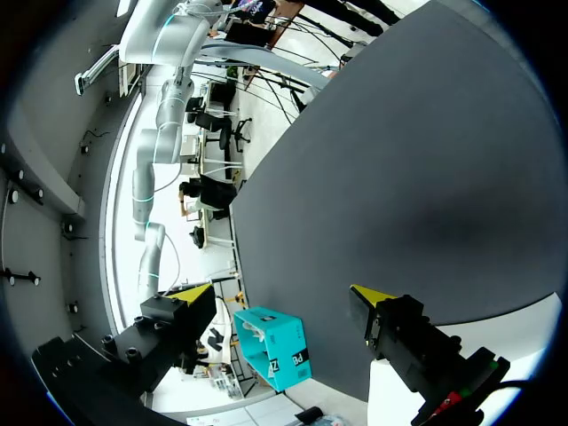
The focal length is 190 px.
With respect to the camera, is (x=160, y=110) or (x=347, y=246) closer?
(x=347, y=246)

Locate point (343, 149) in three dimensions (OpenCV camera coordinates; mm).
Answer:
(156, -174, 440)

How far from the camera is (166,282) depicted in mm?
2685

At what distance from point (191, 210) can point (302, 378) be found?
2385 mm

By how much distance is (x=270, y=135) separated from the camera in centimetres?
237.0

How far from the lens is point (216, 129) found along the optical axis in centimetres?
278.8

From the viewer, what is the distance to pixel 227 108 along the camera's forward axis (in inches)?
170.49

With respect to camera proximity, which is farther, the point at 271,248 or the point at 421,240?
the point at 271,248

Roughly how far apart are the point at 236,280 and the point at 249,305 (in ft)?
8.007

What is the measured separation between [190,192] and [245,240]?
158.4 cm

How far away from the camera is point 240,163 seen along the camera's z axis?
3.342m

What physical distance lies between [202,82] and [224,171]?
2.910 metres

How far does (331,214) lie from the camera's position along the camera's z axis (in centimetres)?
49.0

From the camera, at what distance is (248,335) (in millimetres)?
858

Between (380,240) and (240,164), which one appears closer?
(380,240)

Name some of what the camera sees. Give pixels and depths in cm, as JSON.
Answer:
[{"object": "shoebox", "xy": [271, 348], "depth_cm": 52.4}]

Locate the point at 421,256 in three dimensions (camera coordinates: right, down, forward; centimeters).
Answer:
(26.5, 7.3, 28.1)

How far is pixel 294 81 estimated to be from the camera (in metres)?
1.325
